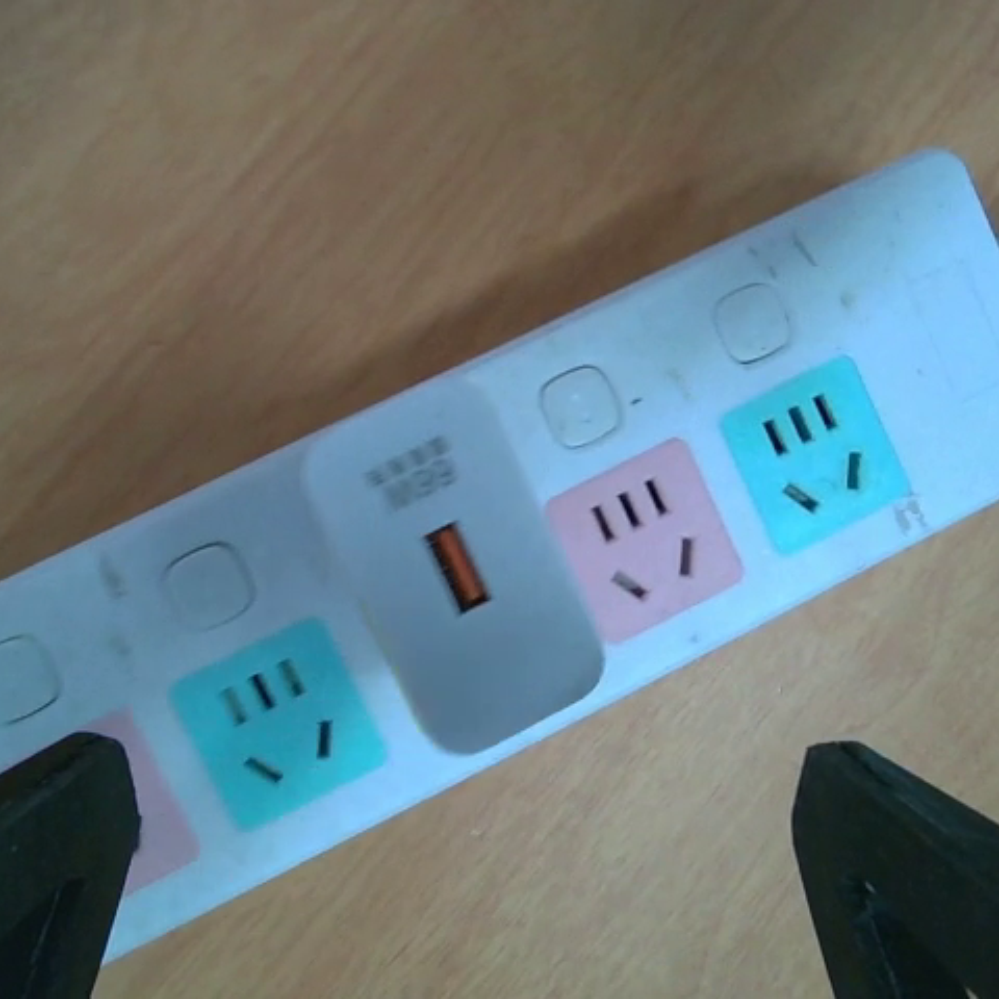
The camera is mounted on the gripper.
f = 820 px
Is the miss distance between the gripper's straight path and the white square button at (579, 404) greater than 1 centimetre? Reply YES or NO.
YES

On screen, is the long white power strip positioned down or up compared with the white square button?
down

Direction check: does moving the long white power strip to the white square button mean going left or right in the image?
right

